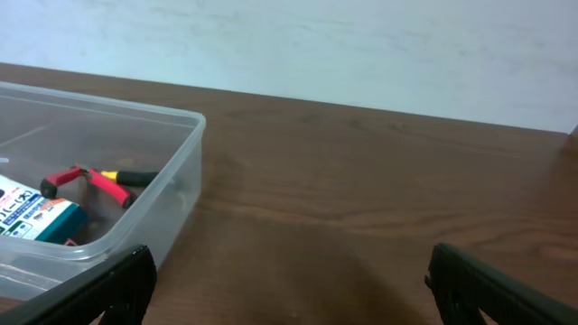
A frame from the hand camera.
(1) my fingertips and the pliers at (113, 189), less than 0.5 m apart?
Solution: yep
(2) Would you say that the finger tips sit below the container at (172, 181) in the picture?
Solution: Yep.
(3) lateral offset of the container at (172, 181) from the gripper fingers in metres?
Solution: The left/right gap between the gripper fingers and the container at (172, 181) measures 0.098 m left.
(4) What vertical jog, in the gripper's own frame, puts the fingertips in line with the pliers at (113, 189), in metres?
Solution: The gripper's vertical error to the pliers at (113, 189), expressed in its own frame, is 0.088 m down.
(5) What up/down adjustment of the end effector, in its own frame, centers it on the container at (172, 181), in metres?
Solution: The gripper's vertical error to the container at (172, 181), expressed in its own frame, is 0.047 m down.
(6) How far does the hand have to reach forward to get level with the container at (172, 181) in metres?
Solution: Only counting the approach direction, the container at (172, 181) is forward of the fingertip plane by 0.147 m.
